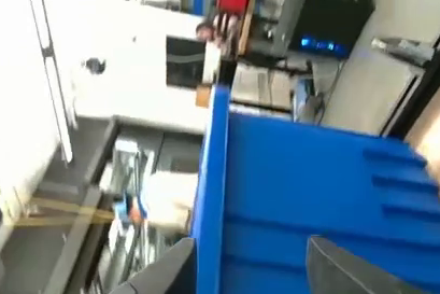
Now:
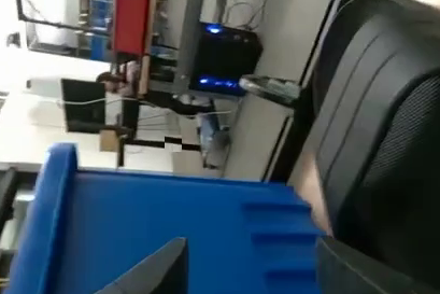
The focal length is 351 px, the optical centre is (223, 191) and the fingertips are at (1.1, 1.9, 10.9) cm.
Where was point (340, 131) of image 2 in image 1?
out of view
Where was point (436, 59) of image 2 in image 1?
out of view
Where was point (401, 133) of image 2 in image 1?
out of view
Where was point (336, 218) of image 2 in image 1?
out of view
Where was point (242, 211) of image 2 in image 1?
[364, 158]
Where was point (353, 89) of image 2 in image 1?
out of view
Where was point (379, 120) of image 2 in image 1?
out of view
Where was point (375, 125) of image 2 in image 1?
out of view
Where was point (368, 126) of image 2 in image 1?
out of view
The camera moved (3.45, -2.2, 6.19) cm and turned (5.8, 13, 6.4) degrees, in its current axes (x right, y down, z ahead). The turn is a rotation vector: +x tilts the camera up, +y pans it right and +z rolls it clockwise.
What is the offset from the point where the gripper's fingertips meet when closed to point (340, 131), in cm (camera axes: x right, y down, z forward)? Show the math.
Match in image 1: out of view, so can't triangulate
Depth ≈ 16.4 cm
Right of the camera = (x - centre x) × depth / focal length = (340 - 223) × 16.4 / 351 = 5.5 cm
Down from the camera = (y - centre y) × depth / focal length = (131 - 191) × 16.4 / 351 = -2.8 cm
From the fingertips = (right, down, depth) - fingertips = (5.5, -2.8, 16.4) - (1.1, 1.9, 10.9) = (4.4, -4.7, 5.5) cm
Between the fingers? no
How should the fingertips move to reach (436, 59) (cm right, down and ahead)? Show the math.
Match in image 1: out of view, so can't triangulate
Depth ≈ 11.9 cm
Right of the camera = (x - centre x) × depth / focal length = (436 - 223) × 11.9 / 351 = 7.2 cm
Down from the camera = (y - centre y) × depth / focal length = (59 - 191) × 11.9 / 351 = -4.5 cm
From the fingertips = (right, down, depth) - fingertips = (7.2, -4.5, 11.9) - (1.1, 1.9, 10.9) = (6.1, -6.4, 1.0) cm
Between the fingers? no
